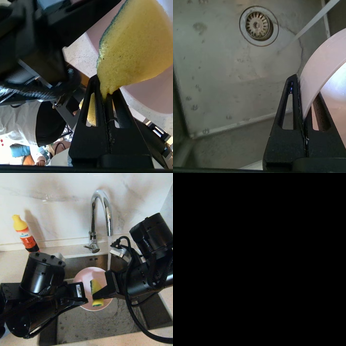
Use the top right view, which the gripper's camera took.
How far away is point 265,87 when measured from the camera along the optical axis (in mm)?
497

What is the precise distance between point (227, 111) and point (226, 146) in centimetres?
10.4

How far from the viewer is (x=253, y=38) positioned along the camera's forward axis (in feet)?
1.605

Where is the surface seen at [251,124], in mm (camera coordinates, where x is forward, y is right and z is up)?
(478, -22, -109)

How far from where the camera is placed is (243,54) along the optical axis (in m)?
0.481

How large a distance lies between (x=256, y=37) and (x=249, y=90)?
0.519 ft

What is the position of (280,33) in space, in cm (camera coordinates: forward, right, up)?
(51.1, 6.8, 16.7)

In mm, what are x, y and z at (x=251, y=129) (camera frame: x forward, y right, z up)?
(453, -20, -116)

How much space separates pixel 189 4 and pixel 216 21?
72 millimetres

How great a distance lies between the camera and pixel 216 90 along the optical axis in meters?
0.461

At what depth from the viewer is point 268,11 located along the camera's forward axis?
19.68 inches

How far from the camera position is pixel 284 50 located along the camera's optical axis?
51.3 centimetres

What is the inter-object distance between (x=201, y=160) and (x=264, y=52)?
32.3 cm

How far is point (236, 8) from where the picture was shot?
1.559 ft

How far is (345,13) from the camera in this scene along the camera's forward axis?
465 millimetres

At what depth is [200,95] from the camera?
1.477 ft

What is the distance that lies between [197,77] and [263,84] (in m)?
0.178

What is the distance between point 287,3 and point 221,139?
0.447 metres
